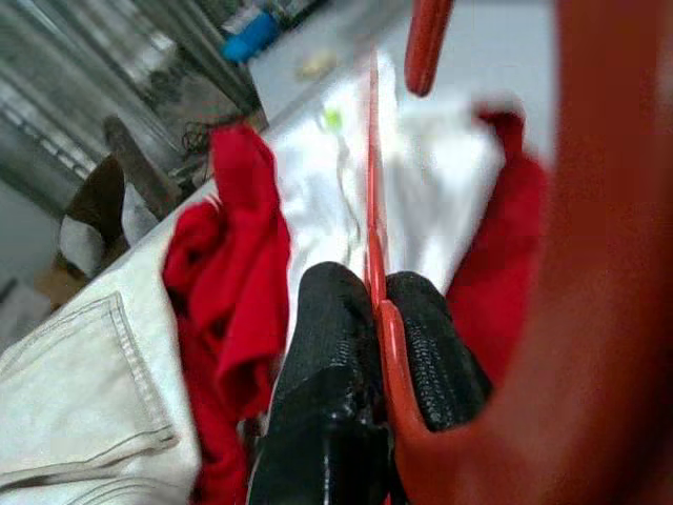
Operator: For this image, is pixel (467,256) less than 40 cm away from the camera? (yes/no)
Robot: yes
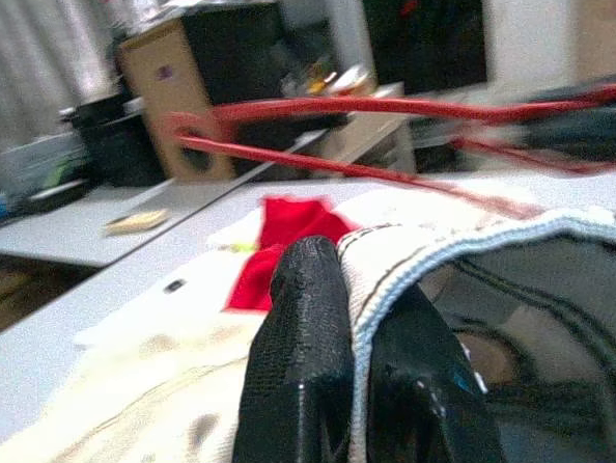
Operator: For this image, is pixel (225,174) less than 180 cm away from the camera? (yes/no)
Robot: yes
